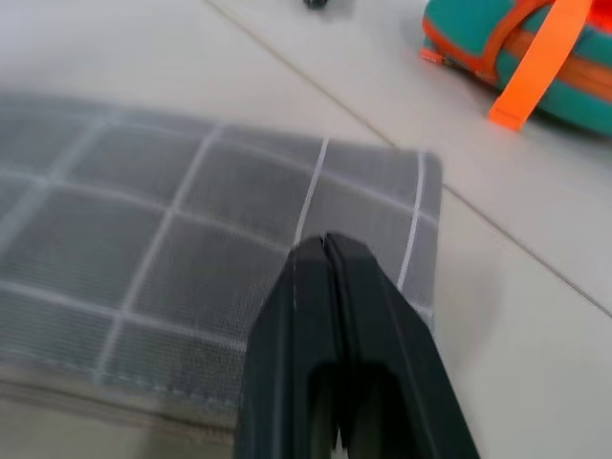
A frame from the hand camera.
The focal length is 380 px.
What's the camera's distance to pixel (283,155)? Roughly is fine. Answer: 14 centimetres.
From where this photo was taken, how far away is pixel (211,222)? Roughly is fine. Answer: 11 centimetres.
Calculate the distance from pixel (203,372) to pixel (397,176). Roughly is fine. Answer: 10 centimetres.
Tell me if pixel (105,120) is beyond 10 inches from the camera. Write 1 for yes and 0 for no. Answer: 0
